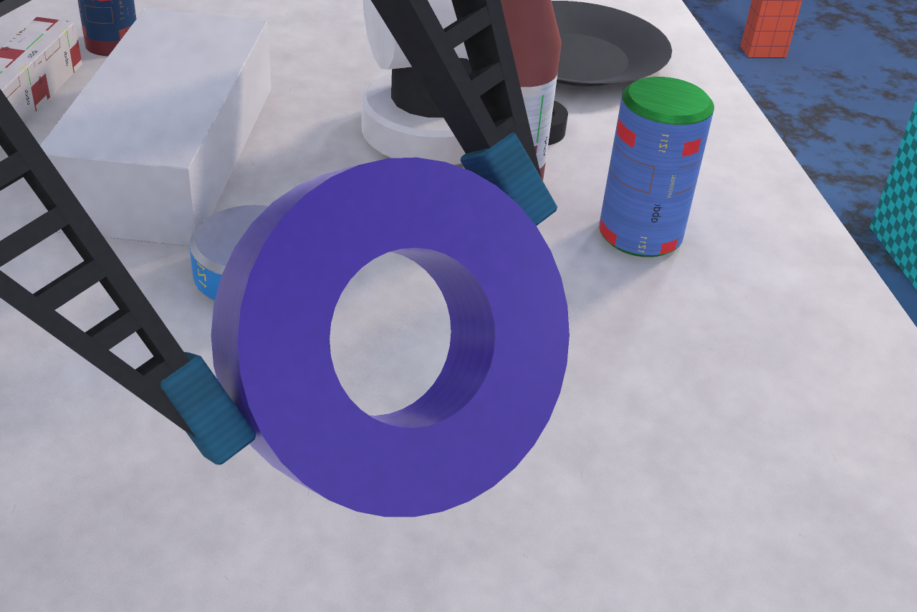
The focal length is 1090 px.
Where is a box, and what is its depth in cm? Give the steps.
Pixel: (163, 123)
Edge pixels: (102, 65), (234, 165)
Size in pixels = sqrt((234 - 102)^2 + (165 - 65)^2) = 166 px
Actual size ≈ 13.1 cm
Depth = focal length * actual size / size in pixels = 1090 * 13.1 / 166 = 86.0 cm
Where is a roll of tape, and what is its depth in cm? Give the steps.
Pixel: (478, 375)
Edge pixels: (315, 178), (474, 496)
Size in pixels = sqrt((474 - 315)^2 + (496 - 178)^2) = 356 px
Actual size ≈ 6.4 cm
Depth = focal length * actual size / size in pixels = 1090 * 6.4 / 356 = 19.6 cm
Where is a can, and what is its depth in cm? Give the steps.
Pixel: (655, 165)
Edge pixels: (637, 255), (672, 78)
Size in pixels = sqrt((672 - 637)^2 + (255 - 78)^2) = 180 px
Actual size ≈ 13.3 cm
Depth = focal length * actual size / size in pixels = 1090 * 13.3 / 180 = 80.5 cm
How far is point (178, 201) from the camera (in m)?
0.778
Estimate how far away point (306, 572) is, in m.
0.584
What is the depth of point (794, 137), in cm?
233.3
